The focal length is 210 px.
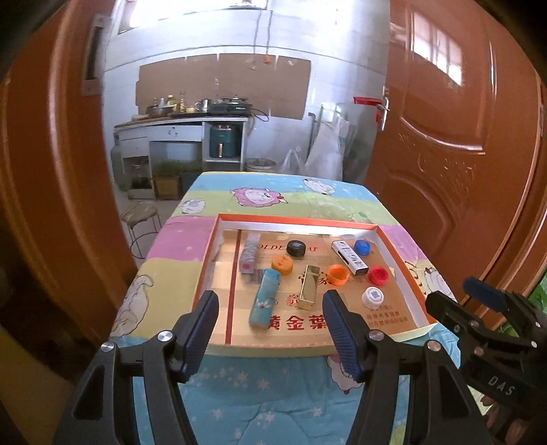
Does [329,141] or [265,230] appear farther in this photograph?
[329,141]

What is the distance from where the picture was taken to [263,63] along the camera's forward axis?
57.90 inches

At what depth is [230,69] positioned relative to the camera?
148.5cm

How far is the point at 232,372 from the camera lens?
6.84 inches

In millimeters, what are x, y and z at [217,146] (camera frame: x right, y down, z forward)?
(-446, -767, 1584)

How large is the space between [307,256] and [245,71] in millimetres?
2027

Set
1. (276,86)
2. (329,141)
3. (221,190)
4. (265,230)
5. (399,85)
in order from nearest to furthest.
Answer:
(265,230), (221,190), (399,85), (329,141), (276,86)

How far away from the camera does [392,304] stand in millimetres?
255

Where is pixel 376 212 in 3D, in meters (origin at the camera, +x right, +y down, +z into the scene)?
(0.276, -0.071, 0.502)

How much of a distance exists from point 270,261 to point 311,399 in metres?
0.19

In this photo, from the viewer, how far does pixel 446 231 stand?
51.4 centimetres

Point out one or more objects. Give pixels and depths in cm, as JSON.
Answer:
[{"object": "gold lighter", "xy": [309, 286], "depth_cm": 26.3}, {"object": "pale blue lighter", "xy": [264, 298], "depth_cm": 23.4}, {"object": "worktop", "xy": [260, 411], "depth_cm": 14.5}]

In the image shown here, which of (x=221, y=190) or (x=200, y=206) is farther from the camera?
(x=221, y=190)

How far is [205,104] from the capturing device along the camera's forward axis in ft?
5.30

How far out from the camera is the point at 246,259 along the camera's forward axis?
0.881 ft

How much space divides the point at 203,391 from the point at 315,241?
28.4 cm

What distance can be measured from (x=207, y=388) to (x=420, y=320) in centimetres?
27.9

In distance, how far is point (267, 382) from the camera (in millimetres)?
170
